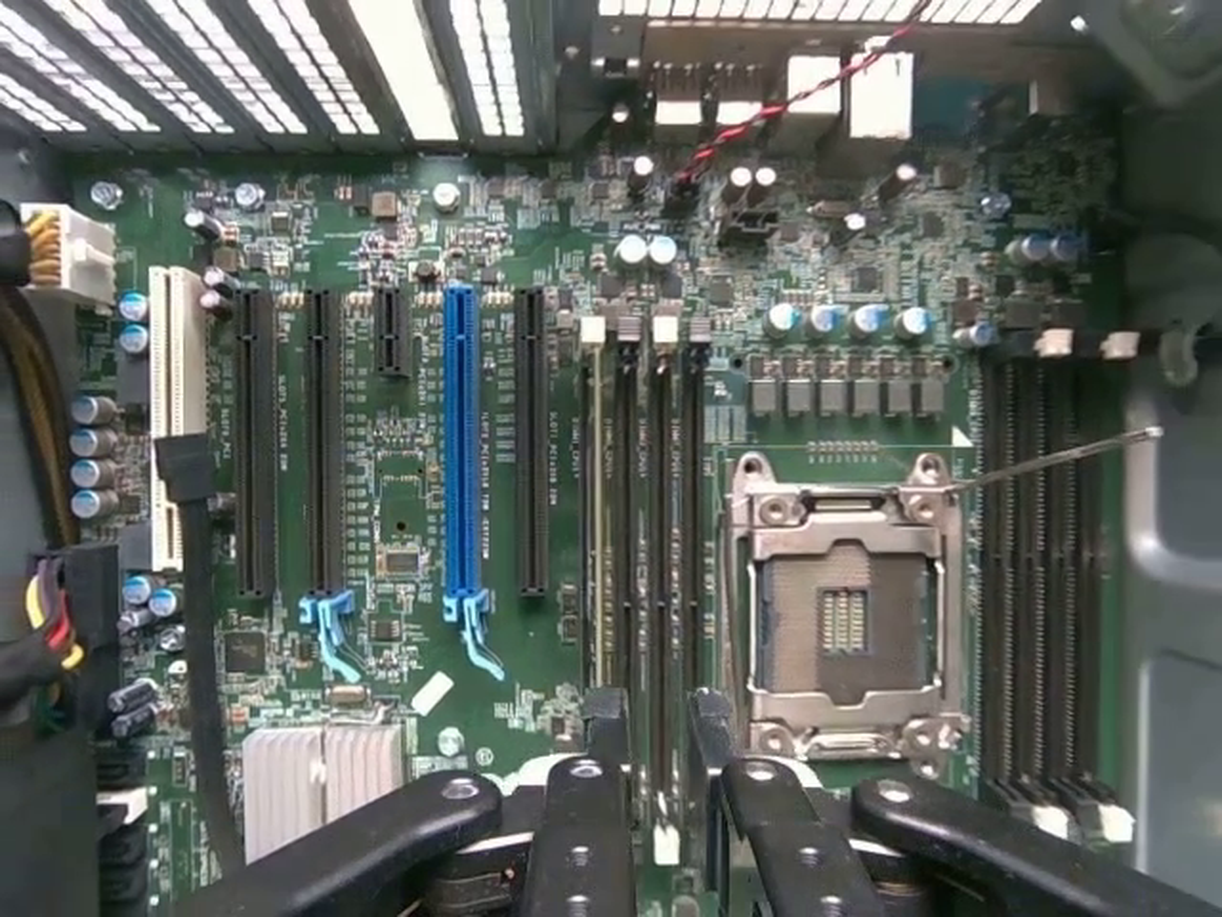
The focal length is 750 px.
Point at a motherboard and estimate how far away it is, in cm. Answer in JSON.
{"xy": [562, 428], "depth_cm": 22.9}
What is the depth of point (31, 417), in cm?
20.9
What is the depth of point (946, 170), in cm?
23.3
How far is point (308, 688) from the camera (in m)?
0.226
